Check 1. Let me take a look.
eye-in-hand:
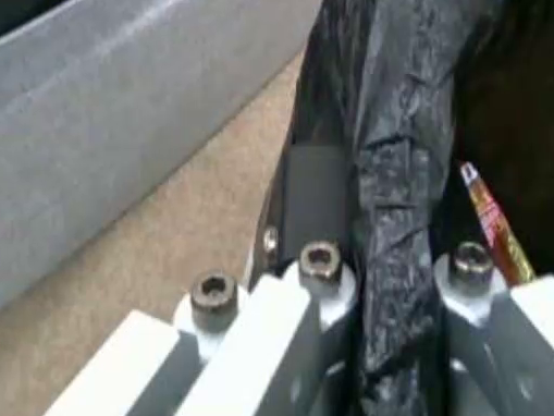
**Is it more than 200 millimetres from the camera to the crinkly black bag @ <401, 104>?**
No.

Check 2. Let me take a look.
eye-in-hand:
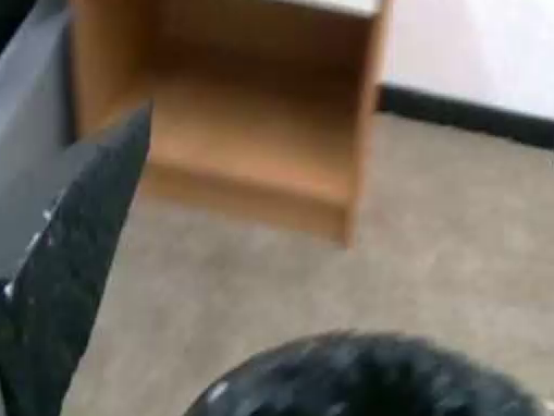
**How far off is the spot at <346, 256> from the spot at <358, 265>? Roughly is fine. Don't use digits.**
Twenty-one millimetres.

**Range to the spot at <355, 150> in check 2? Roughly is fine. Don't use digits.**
Seven hundred thirteen millimetres.

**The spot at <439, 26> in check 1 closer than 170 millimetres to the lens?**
Yes.

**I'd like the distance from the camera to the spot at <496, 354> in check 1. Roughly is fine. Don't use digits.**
Eighty-eight millimetres.

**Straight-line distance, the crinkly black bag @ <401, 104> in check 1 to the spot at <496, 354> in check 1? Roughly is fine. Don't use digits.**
Thirty-eight millimetres.

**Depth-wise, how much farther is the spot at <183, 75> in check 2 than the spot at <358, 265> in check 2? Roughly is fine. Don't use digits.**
One hundred thirty-seven millimetres.

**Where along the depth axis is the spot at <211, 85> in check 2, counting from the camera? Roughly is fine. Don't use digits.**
Eight hundred eighty-eight millimetres.

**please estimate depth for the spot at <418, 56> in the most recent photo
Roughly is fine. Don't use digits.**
Nine hundred sixty-nine millimetres.

